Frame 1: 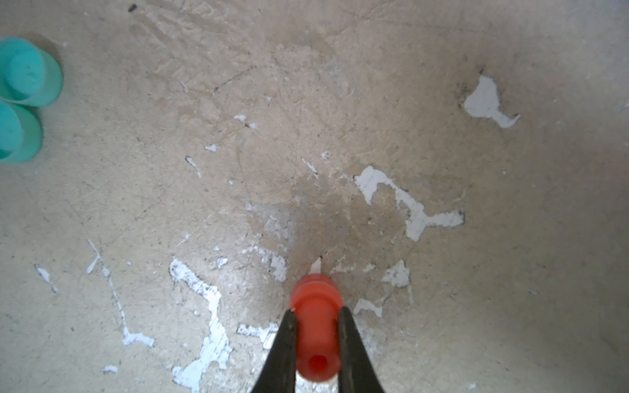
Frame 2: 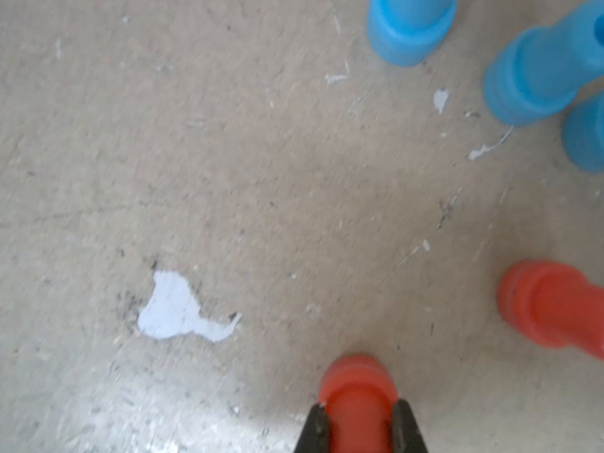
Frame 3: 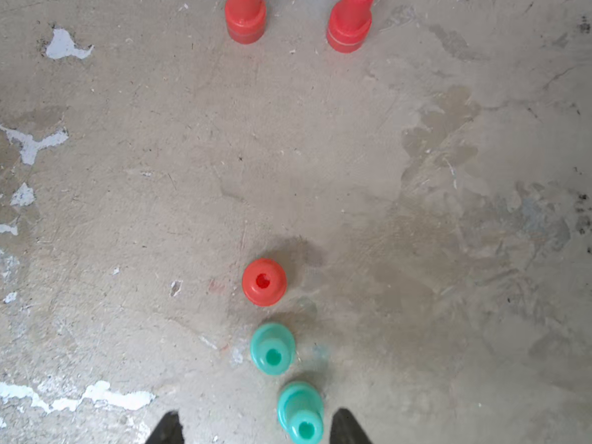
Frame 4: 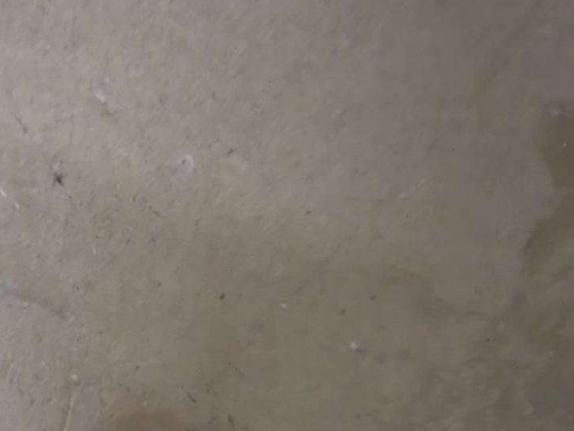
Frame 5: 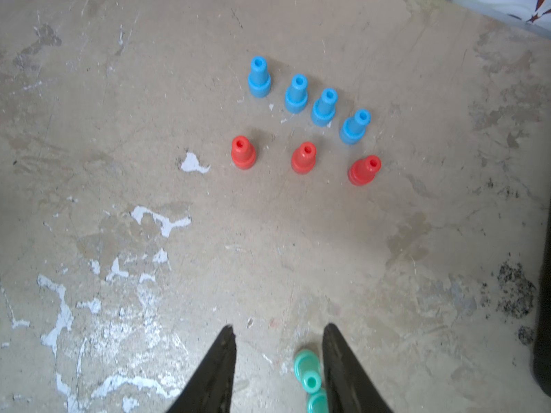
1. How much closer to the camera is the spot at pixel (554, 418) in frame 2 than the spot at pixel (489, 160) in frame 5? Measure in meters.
0.171 meters
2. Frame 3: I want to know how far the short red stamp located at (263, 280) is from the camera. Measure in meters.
Approximately 0.176 meters
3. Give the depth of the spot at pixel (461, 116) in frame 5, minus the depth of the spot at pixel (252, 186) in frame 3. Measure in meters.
0.077 meters
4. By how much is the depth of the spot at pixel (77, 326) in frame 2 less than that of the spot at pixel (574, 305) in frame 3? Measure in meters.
0.109 meters
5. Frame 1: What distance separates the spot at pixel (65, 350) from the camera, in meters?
Approximately 0.111 meters
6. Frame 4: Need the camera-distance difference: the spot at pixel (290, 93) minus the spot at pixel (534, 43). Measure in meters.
Approximately -0.022 meters
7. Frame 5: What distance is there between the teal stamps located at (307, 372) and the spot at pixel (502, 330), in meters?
Approximately 0.227 meters
